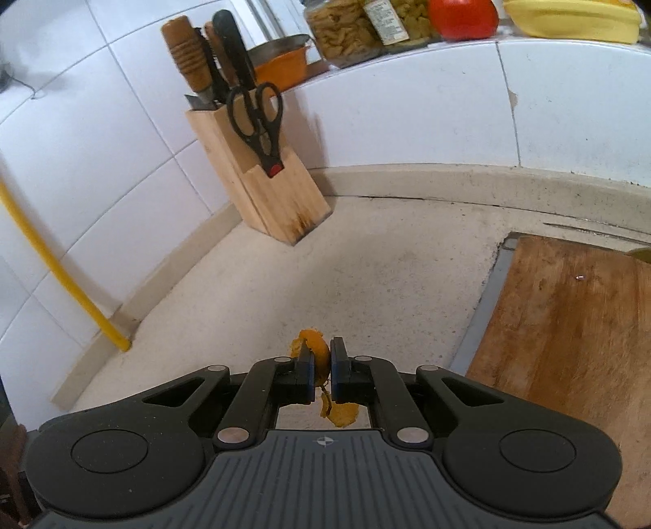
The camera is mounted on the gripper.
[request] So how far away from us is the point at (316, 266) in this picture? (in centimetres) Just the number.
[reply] 33.1
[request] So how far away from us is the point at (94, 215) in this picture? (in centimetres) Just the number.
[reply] 35.5
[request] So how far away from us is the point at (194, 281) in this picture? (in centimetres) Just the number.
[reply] 43.4
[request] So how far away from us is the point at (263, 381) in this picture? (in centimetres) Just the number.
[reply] 7.8
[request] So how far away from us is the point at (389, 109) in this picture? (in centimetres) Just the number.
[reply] 29.1
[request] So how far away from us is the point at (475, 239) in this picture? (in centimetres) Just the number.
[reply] 25.7
